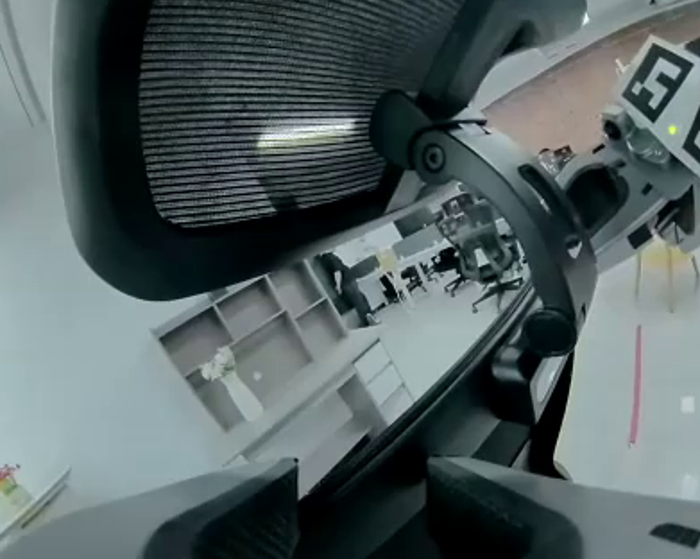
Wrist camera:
closest to lens, pixel [580, 129] or pixel [446, 203] - Pixel [446, 203]
pixel [292, 441] camera depth - 1.28 metres
viewer distance to pixel [351, 280] - 4.44 metres
